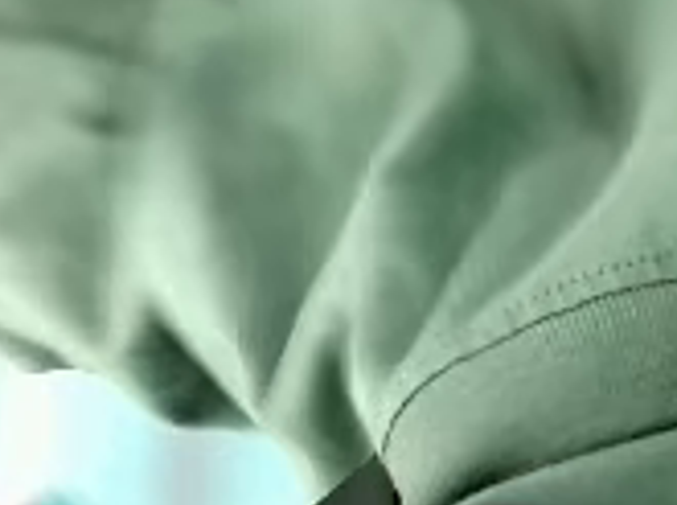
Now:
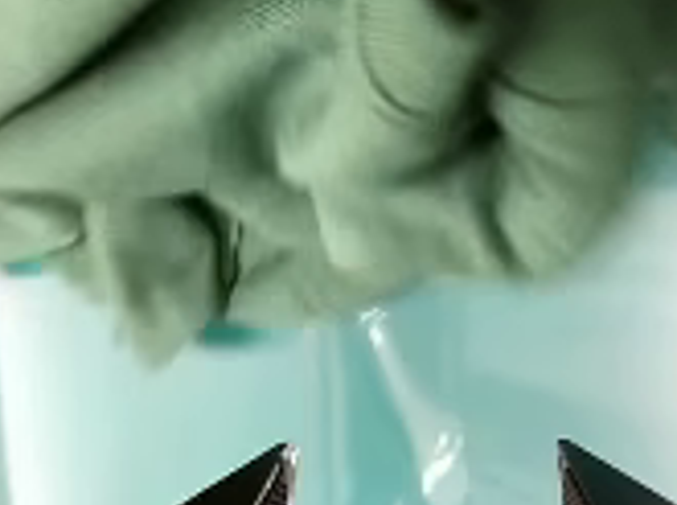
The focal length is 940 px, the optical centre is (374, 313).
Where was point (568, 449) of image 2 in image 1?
on the gripper
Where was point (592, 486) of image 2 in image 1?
on the gripper
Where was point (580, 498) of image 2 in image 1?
on the gripper
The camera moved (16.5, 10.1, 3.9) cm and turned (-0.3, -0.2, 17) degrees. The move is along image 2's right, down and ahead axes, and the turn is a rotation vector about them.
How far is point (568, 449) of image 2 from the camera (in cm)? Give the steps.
Match in image 1: it moves with the camera, so can't triangulate
Depth ≈ 18.9 cm
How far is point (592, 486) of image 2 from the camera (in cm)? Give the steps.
Match in image 1: it moves with the camera, so can't triangulate
Depth ≈ 16.9 cm
